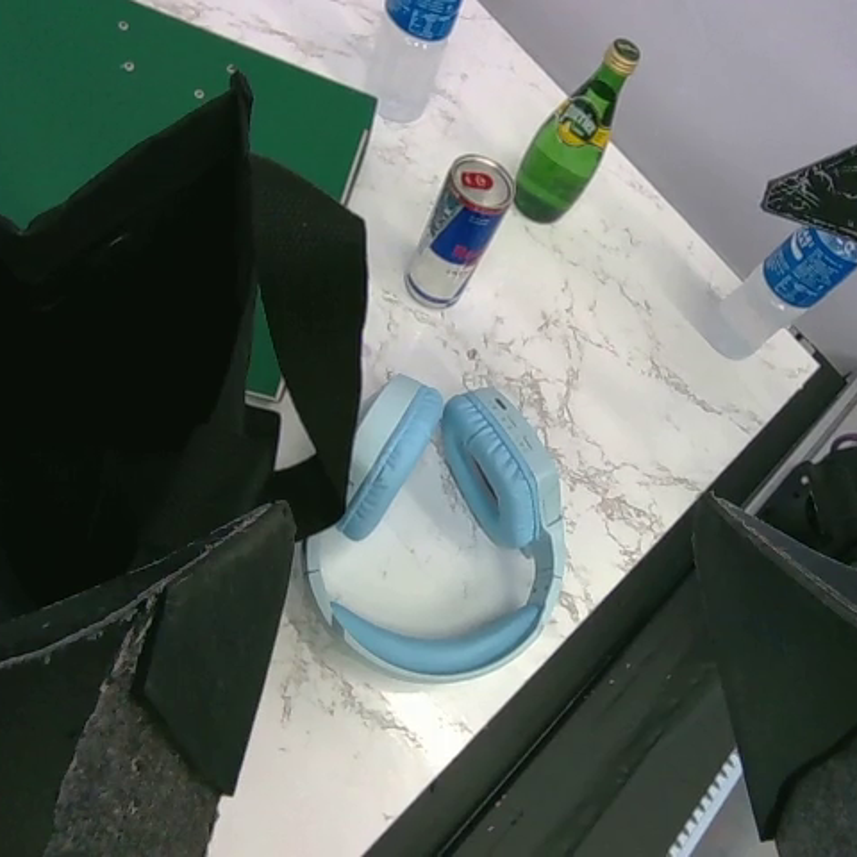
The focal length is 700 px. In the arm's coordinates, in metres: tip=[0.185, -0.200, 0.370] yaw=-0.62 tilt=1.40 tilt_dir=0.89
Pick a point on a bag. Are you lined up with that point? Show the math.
Bag: at (33, 352)
Going straight down, the gripper lands at: (299, 720)
Gap right in the picture: about -0.147 m
Gap up in the picture: about 0.115 m
Picture right, in the arm's axes = (cos(yaw), sin(yaw)) = (cos(-0.62), sin(-0.62)) = (0.814, -0.581)
Picture up, in the arm's axes = (-sin(yaw), cos(yaw)) = (0.581, 0.814)
Move = gap right * picture right + gap up * picture up = -0.147 * (0.814, -0.581) + 0.115 * (0.581, 0.814) = (-0.053, 0.179) m
New position = tip + move = (0.185, -0.200) + (-0.053, 0.179) = (0.132, -0.021) m
Length of the move = sqrt((-0.053)^2 + 0.179^2) = 0.187 m
Lined up (within 0.02 m)? 0.187 >= 0.02, so no
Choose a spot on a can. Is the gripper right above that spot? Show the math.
Can: at (477, 191)
Going straight down, the gripper lands at: (299, 720)
Gap right in the picture: about 0.066 m
Gap up in the picture: about 0.350 m
Picture right, in the arm's axes = (cos(yaw), sin(yaw)) = (cos(-0.62), sin(-0.62)) = (0.814, -0.581)
Picture up, in the arm's axes = (-sin(yaw), cos(yaw)) = (0.581, 0.814)
Move = gap right * picture right + gap up * picture up = 0.066 * (0.814, -0.581) + 0.350 * (0.581, 0.814) = (0.257, 0.247) m
New position = tip + move = (0.185, -0.200) + (0.257, 0.247) = (0.442, 0.047) m
Length of the move = sqrt(0.257^2 + 0.247^2) = 0.356 m
Lined up (within 0.02 m)? 0.356 >= 0.02, so no
